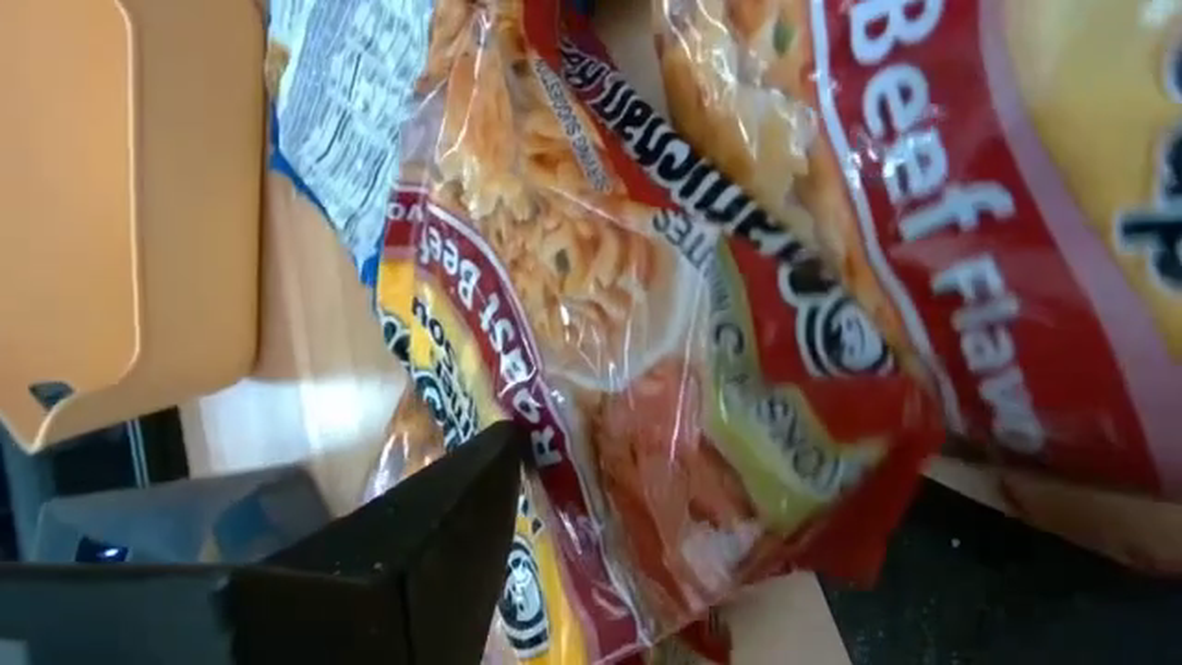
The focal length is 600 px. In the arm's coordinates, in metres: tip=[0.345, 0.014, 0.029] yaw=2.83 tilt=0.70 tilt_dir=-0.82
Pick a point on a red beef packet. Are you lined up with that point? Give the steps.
Red beef packet: pixel (739, 351)
Where the gripper would land if it went straight down: (651, 443)
Gap right in the picture: about 0.025 m
Gap up in the picture: about 0.019 m
Picture right, in the arm's axes = (cos(yaw), sin(yaw)) = (cos(2.83), sin(2.83)) = (-0.952, 0.307)
Picture up, in the arm's axes = (-sin(yaw), cos(yaw)) = (-0.307, -0.952)
Move = gap right * picture right + gap up * picture up = 0.025 * (-0.952, 0.307) + 0.019 * (-0.307, -0.952) = (-0.030, -0.010) m
Target = tip + move = (0.345, 0.014) + (-0.030, -0.010) = (0.315, 0.004) m
Distance to move = sqrt((-0.030)^2 + (-0.010)^2) = 0.032 m
Lined up (within 0.02 m)? 0.032 >= 0.02, so no
